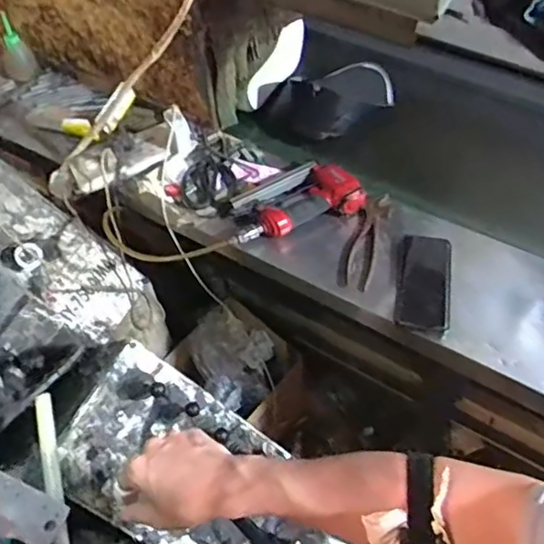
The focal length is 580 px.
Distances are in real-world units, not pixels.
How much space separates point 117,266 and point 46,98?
0.330 metres

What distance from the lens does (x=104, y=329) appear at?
0.931m

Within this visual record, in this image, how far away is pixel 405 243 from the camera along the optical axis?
2.666 feet

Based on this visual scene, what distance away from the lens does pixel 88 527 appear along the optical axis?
69.0 centimetres

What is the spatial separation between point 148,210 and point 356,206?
0.320 meters

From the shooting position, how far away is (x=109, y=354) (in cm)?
76.4

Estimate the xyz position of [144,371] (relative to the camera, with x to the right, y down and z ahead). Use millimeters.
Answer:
(-168, 132, 766)

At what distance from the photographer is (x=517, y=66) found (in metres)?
0.882

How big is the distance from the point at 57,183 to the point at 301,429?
693 mm

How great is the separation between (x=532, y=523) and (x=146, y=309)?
72.5cm

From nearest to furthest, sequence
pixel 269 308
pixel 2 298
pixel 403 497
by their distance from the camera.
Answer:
pixel 403 497 < pixel 2 298 < pixel 269 308

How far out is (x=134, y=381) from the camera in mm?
755

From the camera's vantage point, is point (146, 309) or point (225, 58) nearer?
point (225, 58)

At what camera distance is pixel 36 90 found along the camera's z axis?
102.7 cm

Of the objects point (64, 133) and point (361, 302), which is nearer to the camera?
point (361, 302)

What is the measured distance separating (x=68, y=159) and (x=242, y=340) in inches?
18.60

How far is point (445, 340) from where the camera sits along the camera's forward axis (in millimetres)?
745

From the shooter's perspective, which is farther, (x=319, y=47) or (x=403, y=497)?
(x=319, y=47)

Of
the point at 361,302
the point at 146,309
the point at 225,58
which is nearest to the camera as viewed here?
the point at 361,302

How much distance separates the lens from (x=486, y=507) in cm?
41.6

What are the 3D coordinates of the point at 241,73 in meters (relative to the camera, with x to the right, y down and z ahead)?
(-0.049, -0.316, 0.924)

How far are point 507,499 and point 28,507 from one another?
0.396m

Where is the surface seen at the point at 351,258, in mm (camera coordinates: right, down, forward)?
(113, -19, 820)
